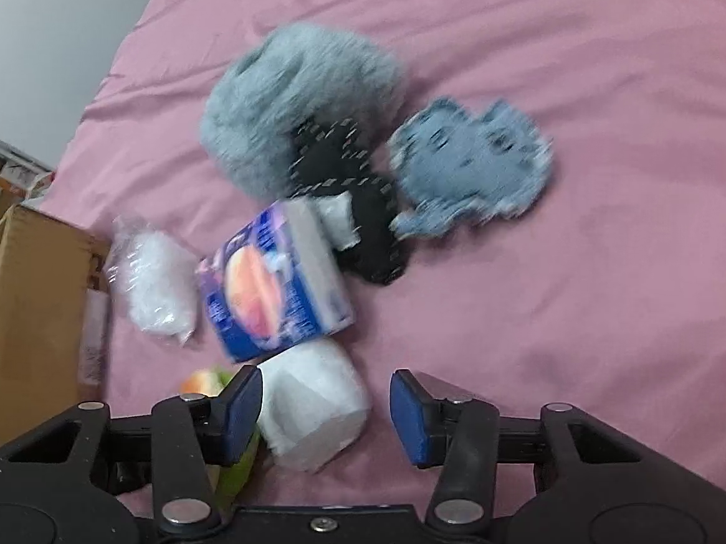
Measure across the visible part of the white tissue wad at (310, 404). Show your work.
Actual size ≈ 4.5 cm
Edges: (284, 351), (335, 455)
Size in pixels = √((335 - 284)² + (455 - 351)²) = 116 px
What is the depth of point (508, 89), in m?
0.189
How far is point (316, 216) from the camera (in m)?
0.181
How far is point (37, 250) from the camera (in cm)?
29.4
